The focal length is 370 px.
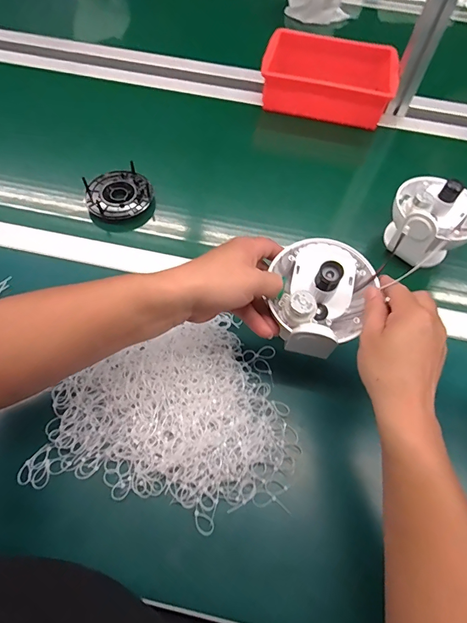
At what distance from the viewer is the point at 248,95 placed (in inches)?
29.48

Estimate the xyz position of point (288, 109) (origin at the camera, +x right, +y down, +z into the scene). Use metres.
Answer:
(0.105, -0.389, 0.717)

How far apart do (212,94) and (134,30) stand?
0.56 meters

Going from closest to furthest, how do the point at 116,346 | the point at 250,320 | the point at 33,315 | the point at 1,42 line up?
the point at 33,315
the point at 116,346
the point at 250,320
the point at 1,42

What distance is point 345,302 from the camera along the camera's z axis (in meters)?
0.39

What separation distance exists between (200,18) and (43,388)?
1208mm

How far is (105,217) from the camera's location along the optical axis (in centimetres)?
56.5

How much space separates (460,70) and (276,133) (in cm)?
82.4

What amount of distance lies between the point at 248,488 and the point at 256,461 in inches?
1.13

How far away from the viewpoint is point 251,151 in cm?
84.4

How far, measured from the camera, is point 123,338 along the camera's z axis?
33.9cm

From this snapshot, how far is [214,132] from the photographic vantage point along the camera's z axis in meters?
0.84

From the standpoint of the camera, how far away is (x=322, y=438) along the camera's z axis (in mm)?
478

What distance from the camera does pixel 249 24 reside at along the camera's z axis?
1105 mm

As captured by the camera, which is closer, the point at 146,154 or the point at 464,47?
the point at 146,154

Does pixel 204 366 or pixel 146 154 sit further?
pixel 146 154

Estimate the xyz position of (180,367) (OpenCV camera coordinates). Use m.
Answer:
(-0.060, 0.063, 0.423)

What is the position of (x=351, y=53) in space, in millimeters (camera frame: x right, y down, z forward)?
(234, -512, 737)

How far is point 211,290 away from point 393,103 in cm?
62.9

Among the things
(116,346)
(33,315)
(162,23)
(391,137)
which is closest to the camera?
(33,315)

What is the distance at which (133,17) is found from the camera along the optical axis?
107.6 centimetres

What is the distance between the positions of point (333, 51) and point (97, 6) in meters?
0.72

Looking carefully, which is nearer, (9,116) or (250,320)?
(250,320)
